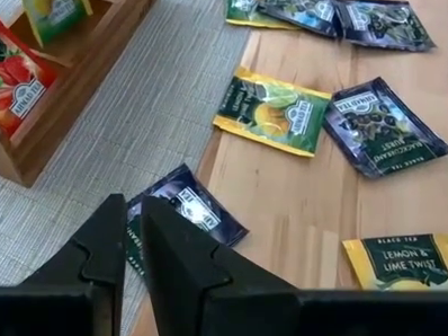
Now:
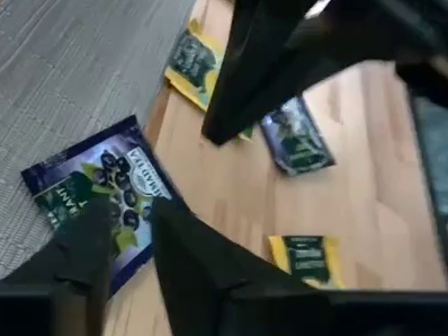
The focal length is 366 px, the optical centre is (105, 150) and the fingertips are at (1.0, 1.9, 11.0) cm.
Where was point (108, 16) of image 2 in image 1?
[161, 94]
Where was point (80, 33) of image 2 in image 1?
[138, 115]
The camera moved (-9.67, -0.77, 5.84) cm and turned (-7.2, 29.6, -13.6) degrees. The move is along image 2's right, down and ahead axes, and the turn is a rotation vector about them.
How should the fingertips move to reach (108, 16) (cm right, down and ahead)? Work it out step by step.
Match in image 1: (161, 94)
Lens distortion: small
Corrected for the turn = (161, 94) rotated by (7.2, -29.6, 13.6) degrees = (-15, 33)
Shift in x = -15 − 108 = -123 px
Pixels from centre = -15 − 105 = -120 px
Depth = (focal length × move right − pixels from centre × move ahead) ÷ shift = (366 × (-9.67) − (-120) × 5.84) ÷ (-123) = (-3539.22 − (-700.8)) ÷ (-123) = -2838.42 ÷ (-123) = 23.1 cm
Right of the camera = (x − centre x) × depth ÷ focal length = (108 − 105) × 23.1 ÷ 366 = 0.2 cm
Down from the camera = (y − centre y) × depth ÷ focal length = (16 − 150) × 23.1 ÷ 366 = -8.5 cm
Offset = (right, down, depth) − fingertips = (0.2, -8.5, 23.1) − (1.0, 1.9, 11.0) = (-0.8, -10.4, 12.1) cm
Between the fingers? no
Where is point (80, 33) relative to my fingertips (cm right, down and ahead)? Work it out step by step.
Match in image 1: (138, 115)
Lens distortion: small
Corrected for the turn = (138, 115) rotated by (7.2, -29.6, 13.6) degrees = (-46, 47)
Shift in x = -46 − 80 = -126 px
Pixels from centre = -46 − 105 = -151 px
Depth = (focal length × move right − pixels from centre × move ahead) ÷ shift = (366 × (-9.67) − (-151) × 5.84) ÷ (-126) = (-3539.22 − (-881.84)) ÷ (-126) = -2657.38 ÷ (-126) = 21.1 cm
Right of the camera = (x − centre x) × depth ÷ focal length = (80 − 105) × 21.1 ÷ 366 = -1.4 cm
Down from the camera = (y − centre y) × depth ÷ focal length = (33 − 150) × 21.1 ÷ 366 = -6.7 cm
Offset = (right, down, depth) − fingertips = (-1.4, -6.7, 21.1) − (1.0, 1.9, 11.0) = (-2.4, -8.6, 10.1) cm
Between the fingers? no
